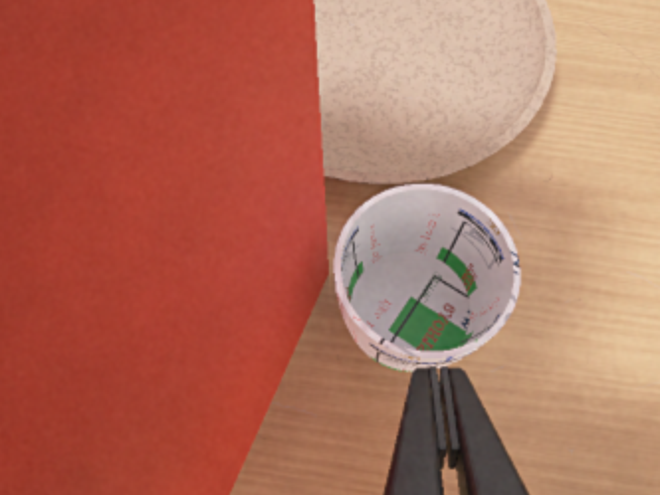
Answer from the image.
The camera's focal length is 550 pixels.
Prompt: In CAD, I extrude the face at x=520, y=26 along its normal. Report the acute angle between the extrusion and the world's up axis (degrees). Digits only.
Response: 35

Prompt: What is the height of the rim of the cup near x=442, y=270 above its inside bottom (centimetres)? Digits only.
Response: 4

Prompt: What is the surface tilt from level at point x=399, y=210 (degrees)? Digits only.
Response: 87

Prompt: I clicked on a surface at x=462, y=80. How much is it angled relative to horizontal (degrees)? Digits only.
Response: 0

